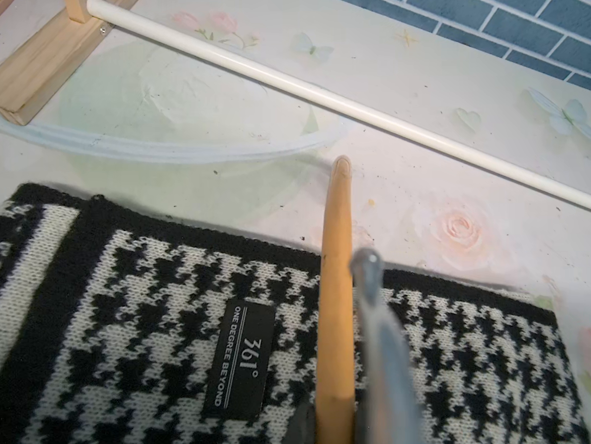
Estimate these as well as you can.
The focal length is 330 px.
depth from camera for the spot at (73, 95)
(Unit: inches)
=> ~10.4 inches
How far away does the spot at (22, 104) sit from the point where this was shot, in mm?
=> ~241 millimetres
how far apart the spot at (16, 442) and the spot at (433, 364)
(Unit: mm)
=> ~208 millimetres
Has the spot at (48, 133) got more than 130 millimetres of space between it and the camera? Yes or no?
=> Yes
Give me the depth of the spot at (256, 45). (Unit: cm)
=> ~34.1 centimetres
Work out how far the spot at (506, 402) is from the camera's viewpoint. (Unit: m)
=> ~0.197 metres
